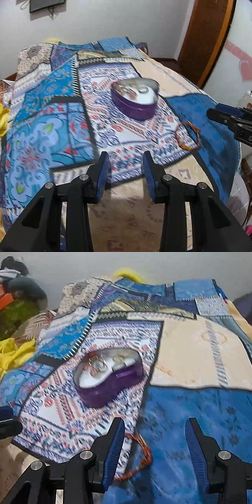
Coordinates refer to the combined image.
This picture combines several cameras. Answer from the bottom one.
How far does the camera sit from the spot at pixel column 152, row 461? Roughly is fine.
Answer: 15 cm
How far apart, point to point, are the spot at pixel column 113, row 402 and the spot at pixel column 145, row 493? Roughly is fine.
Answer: 12 cm
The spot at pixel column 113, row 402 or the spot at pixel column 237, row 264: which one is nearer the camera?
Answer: The spot at pixel column 113, row 402
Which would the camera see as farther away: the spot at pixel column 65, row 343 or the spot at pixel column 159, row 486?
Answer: The spot at pixel column 65, row 343
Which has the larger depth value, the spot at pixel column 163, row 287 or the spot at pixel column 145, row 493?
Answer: The spot at pixel column 163, row 287
